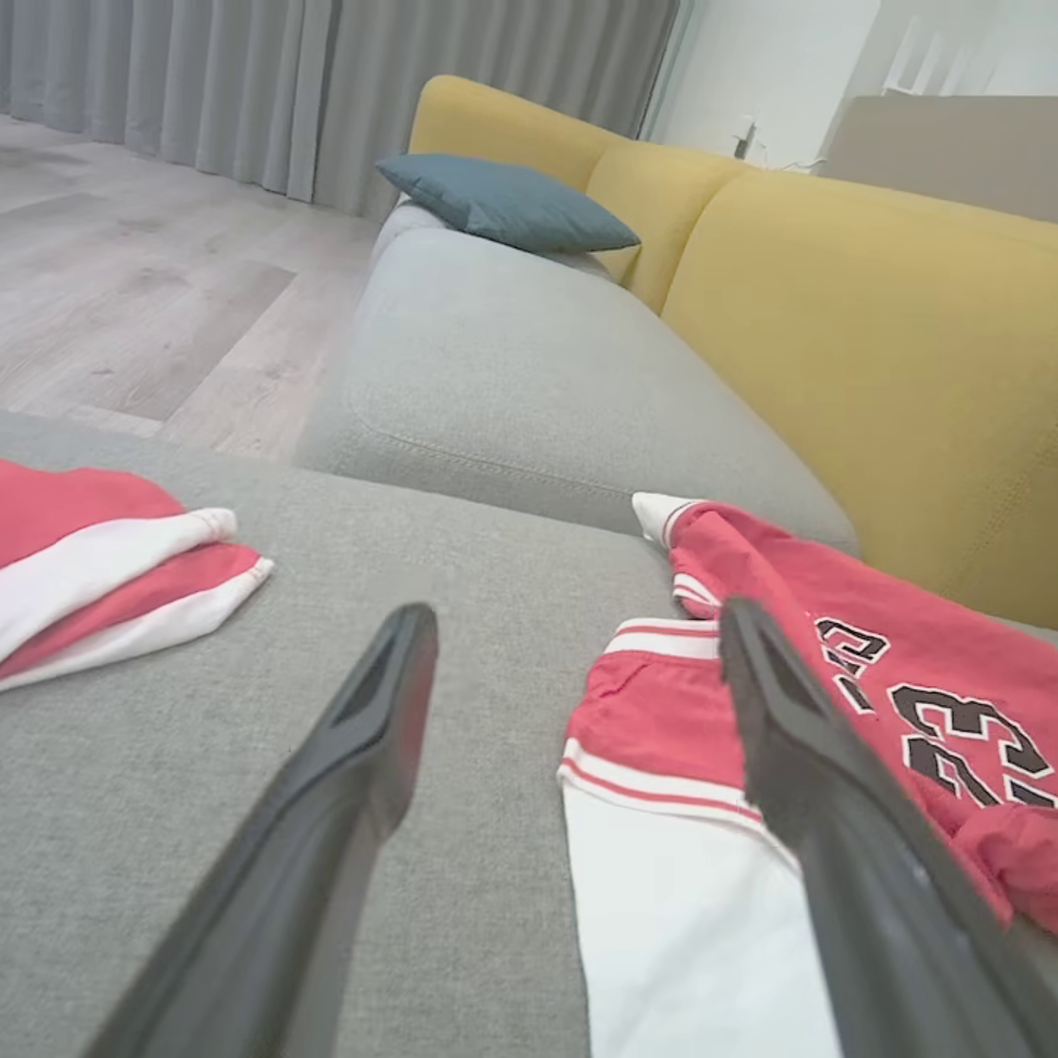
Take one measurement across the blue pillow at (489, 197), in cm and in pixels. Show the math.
Physical size ≈ 66.1 cm
Endpoints: (378, 164), (638, 243)
Apparent size = √((638 - 378)² + (243 - 164)²) = 272 px
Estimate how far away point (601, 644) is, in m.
0.337
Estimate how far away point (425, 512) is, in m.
0.414
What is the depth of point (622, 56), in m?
3.230
